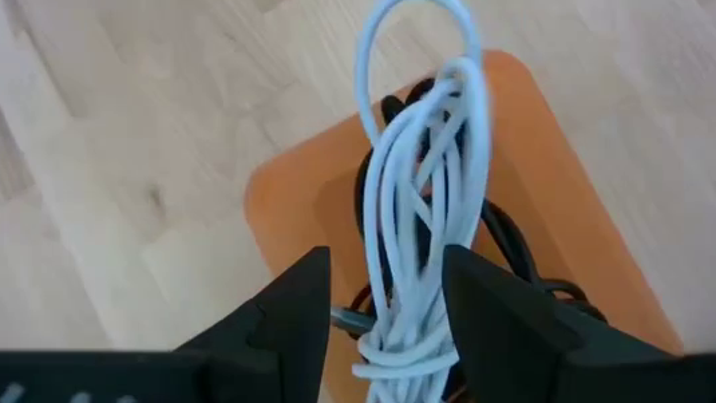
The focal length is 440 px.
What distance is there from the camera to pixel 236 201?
24.4cm

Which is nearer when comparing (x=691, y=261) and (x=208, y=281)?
(x=691, y=261)

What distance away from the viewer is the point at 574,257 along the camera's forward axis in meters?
0.210

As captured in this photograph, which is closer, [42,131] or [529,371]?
[529,371]

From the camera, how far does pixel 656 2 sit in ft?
0.678

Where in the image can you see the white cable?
(419, 213)

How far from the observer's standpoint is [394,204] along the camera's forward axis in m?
0.130

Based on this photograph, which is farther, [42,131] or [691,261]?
[42,131]

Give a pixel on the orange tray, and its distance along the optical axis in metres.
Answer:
[313,186], 0.227 metres

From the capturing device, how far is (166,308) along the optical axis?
0.251 meters

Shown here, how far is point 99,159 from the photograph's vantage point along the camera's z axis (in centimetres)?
25.9

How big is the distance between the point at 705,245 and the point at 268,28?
245 millimetres

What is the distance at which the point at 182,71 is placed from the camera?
0.250m

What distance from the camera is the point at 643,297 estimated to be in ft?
0.680

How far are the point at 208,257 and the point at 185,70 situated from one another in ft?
0.365

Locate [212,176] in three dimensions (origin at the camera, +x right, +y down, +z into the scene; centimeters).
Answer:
(-8.5, -1.5, 24.6)

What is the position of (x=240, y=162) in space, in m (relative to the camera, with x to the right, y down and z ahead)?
(-0.067, -0.022, 0.243)

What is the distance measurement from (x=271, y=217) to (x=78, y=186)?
13.3 cm

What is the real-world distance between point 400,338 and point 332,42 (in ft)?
0.542
